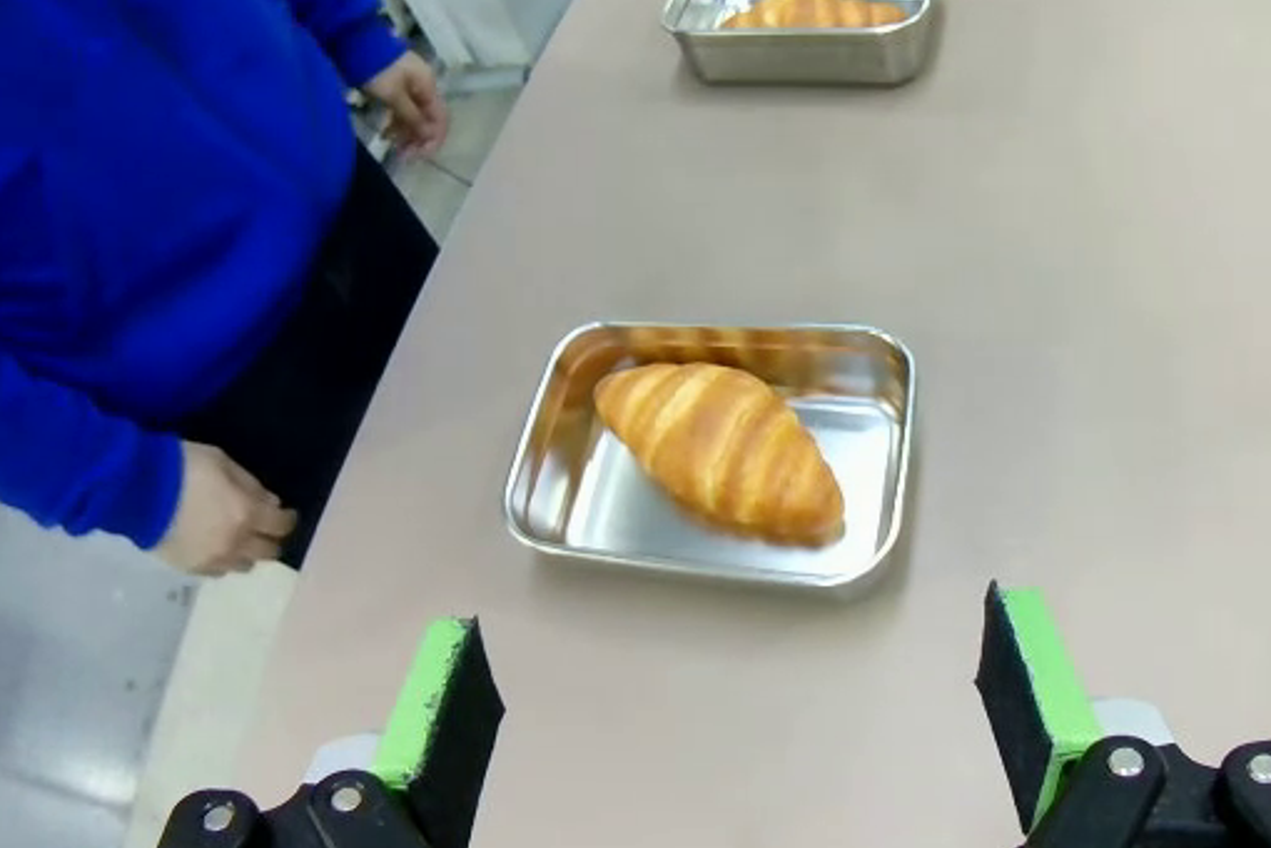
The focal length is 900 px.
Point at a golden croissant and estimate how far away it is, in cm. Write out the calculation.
Location: (706, 427)
Edge pixels: (645, 367), (818, 539)
Size in the image = √((818 − 645)² + (539 − 367)²) = 244 px
Real size ≈ 12.2 cm
Distance from the camera = focal length × real size ÷ size in the image = 900 × 12.2 ÷ 244 = 45.0 cm
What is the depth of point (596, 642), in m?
0.423
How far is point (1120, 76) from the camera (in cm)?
54.1
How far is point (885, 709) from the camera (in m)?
0.373
